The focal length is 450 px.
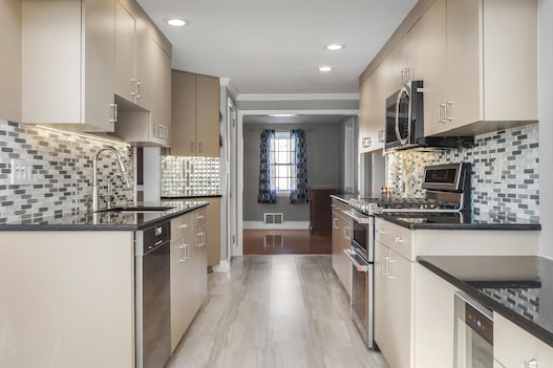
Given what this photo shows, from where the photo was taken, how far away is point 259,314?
3.63m

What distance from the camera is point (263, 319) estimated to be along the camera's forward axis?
3.50 metres

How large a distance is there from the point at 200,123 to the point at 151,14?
2093mm

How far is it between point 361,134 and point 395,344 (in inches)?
119

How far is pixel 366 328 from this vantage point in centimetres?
297

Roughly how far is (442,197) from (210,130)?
118 inches

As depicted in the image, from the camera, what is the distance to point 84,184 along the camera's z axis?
2.90 m

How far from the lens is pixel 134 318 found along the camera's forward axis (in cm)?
204

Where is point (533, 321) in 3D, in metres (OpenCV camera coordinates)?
(0.54, 0.29, 0.94)

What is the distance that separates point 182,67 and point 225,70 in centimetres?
47

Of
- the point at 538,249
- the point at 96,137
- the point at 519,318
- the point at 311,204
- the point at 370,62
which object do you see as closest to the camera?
the point at 519,318

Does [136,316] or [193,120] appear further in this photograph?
[193,120]

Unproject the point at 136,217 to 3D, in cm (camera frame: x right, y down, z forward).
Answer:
(-76, 18, 243)

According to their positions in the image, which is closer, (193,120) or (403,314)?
(403,314)

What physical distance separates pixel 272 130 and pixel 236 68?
16.8 feet

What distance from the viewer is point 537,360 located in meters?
0.96

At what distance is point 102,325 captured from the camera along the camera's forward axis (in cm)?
199

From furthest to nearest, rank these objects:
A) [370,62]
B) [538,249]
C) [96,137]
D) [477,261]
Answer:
[370,62] → [96,137] → [538,249] → [477,261]

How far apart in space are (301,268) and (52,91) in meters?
3.90

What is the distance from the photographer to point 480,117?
6.76 feet

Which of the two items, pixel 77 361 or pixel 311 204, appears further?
pixel 311 204

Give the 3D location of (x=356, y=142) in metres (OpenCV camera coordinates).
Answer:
(1.38, -0.73, 7.83)

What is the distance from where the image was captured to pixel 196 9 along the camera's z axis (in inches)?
125
